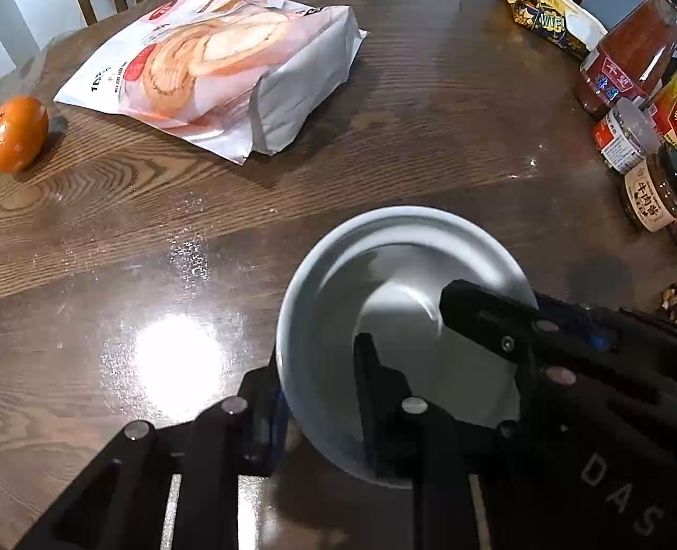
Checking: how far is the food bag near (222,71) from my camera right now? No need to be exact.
5 in
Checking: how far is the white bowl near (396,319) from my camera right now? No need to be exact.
5 in
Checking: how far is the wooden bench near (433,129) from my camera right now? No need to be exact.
8 in
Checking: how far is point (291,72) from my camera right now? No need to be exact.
5 in
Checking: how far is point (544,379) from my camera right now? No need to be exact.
2 in
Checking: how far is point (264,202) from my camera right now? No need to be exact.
6 in
